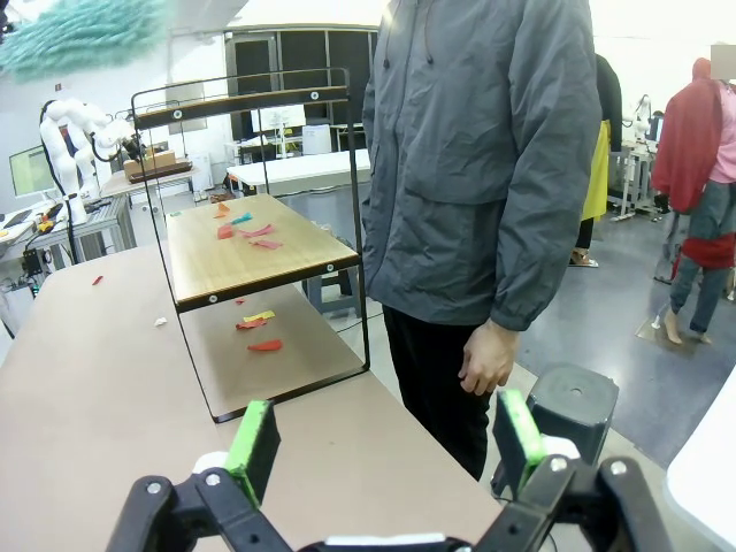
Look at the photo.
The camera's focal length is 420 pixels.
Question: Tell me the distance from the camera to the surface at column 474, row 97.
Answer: Approx. 49.8 cm.

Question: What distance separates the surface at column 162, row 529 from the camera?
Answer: Approx. 7.7 cm.

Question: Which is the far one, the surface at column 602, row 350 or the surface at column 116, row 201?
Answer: The surface at column 116, row 201.

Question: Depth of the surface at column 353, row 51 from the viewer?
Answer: Approx. 685.9 cm.

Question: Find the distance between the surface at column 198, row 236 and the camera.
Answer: Approx. 55.9 cm.

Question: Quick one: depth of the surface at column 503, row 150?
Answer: Approx. 51.9 cm.

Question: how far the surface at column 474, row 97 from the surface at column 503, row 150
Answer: Approx. 8.1 cm.

